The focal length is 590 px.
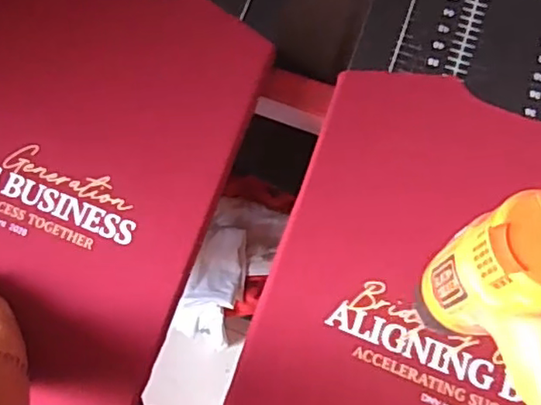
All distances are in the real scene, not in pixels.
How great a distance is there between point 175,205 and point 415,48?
29.3 cm

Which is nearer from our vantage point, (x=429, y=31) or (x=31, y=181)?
(x=31, y=181)

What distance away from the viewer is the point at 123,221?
54.6cm

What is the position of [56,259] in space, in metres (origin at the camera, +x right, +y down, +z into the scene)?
(-0.200, 0.053, 0.530)

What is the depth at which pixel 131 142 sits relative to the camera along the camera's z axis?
563 millimetres

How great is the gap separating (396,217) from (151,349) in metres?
0.255

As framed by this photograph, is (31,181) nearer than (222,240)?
Yes

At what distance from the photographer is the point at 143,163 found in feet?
1.838

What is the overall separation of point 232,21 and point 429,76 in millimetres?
205

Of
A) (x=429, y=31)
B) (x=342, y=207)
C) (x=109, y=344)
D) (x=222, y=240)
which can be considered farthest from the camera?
(x=222, y=240)

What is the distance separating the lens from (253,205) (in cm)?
132.0

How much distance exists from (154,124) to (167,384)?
31.97 inches

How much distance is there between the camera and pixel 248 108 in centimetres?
58.8

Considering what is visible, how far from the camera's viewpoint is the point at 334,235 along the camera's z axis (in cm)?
56.1

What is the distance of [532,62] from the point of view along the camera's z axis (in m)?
0.628

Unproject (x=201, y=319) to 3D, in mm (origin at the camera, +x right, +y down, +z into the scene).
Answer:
(-151, 248, 1266)

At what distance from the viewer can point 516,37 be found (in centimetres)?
63.6

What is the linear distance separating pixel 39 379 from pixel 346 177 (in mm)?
338

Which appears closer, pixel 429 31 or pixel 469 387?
pixel 469 387

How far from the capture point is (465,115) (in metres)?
0.605

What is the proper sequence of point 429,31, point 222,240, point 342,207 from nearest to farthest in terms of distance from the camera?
point 342,207 < point 429,31 < point 222,240

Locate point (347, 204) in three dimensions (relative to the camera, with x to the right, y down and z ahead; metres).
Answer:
(0.068, 0.001, 0.569)

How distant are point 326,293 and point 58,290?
0.244 m
